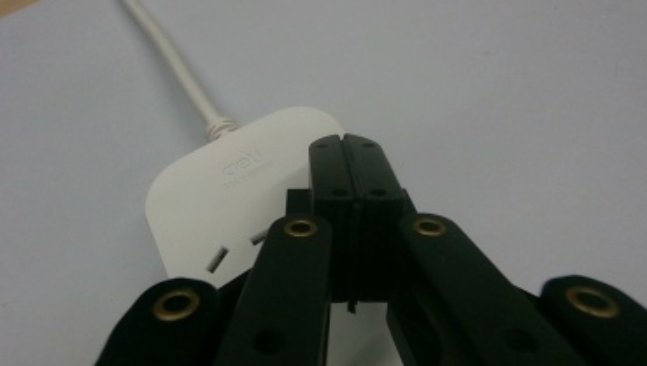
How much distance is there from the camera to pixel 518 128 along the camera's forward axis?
16.1 cm

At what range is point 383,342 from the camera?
0.084 meters

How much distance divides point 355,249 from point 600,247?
101mm

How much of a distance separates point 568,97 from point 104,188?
0.205 m

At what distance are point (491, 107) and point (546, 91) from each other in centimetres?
2.6

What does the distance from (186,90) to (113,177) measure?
0.050m

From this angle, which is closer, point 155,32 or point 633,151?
point 633,151

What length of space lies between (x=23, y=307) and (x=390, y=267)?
0.138 m

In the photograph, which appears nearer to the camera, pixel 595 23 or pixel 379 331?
pixel 379 331

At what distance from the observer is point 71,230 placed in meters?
0.151

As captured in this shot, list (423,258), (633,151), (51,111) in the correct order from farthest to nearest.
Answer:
(51,111) → (633,151) → (423,258)

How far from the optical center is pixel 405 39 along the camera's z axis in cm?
19.5

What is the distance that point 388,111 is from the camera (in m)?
0.172

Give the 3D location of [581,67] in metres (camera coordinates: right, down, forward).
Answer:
(0.118, -0.053, 0.175)

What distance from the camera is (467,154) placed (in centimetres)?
15.6

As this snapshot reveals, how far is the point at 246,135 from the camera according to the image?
0.127m

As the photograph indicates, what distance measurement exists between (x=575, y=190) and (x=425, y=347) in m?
0.111

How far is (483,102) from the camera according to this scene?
0.170 meters

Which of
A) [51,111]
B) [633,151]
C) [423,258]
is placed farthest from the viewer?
[51,111]

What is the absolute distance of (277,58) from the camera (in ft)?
0.643

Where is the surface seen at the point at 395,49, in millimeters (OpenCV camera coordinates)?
(36, -67, 192)

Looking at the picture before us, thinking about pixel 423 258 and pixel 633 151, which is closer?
pixel 423 258

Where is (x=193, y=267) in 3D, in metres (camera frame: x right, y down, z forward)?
(-0.036, 0.023, 0.105)
